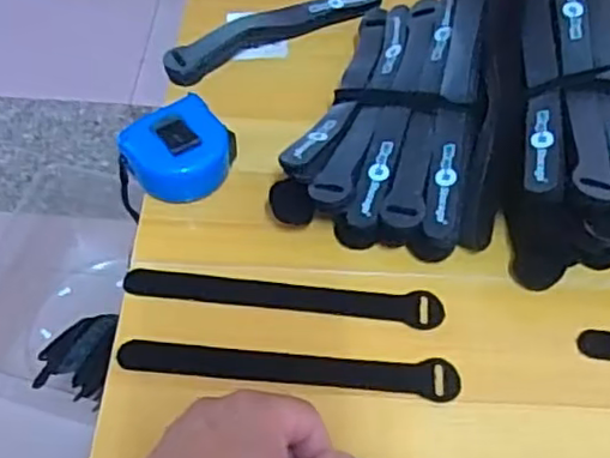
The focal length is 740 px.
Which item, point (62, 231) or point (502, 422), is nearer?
point (502, 422)

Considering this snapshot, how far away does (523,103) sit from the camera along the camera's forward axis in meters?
0.484

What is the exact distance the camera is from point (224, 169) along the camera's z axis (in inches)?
20.51

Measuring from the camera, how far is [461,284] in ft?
1.556

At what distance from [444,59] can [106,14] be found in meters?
1.109

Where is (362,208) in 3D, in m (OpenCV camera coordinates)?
(0.037, -0.013, 0.471)

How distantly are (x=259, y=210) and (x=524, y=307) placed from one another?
185mm

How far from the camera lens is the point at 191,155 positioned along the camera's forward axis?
0.497 meters

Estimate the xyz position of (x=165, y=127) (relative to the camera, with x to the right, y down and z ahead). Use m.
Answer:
(-0.095, -0.069, 0.504)

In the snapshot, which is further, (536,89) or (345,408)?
(536,89)

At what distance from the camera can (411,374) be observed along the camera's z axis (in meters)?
0.438

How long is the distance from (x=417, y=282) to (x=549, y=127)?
12.6 cm

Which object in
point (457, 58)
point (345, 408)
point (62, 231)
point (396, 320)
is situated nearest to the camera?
point (345, 408)

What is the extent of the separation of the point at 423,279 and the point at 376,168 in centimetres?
7.8

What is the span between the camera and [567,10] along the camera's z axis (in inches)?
19.86

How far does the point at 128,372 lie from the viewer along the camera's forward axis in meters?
0.433

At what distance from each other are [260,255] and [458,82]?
179 mm

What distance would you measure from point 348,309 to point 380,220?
0.060 m

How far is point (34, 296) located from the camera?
101.9cm

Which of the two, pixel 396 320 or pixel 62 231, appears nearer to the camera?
pixel 396 320

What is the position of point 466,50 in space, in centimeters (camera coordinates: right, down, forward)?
(11.1, -12.2, 50.5)

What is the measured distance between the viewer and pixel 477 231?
476mm

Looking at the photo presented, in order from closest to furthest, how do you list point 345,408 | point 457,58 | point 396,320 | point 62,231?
point 345,408
point 396,320
point 457,58
point 62,231
